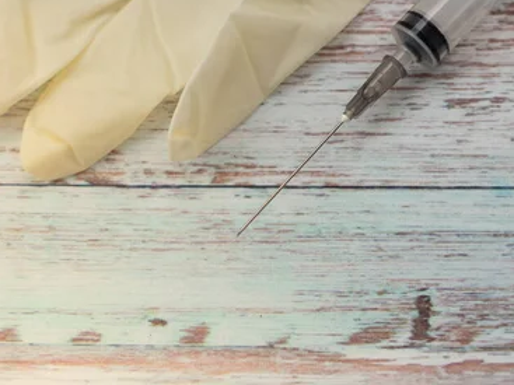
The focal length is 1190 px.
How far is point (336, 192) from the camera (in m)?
0.242
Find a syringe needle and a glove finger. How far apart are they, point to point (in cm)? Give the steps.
Syringe needle: at (293, 175), depth ≈ 23.9 cm
Glove finger: at (178, 17), depth ≈ 24.2 cm
Gap in the image plane ≈ 4.0 cm
Depth gap = 24.2 - 23.9 = 0.3 cm
Total distance = √(gap in the image plane² + depth gap²) = √(4.0² + 0.3²) = 4.0 cm
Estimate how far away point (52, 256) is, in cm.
24.0
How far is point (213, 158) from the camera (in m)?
0.244
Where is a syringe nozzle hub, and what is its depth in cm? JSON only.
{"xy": [377, 86], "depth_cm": 23.6}
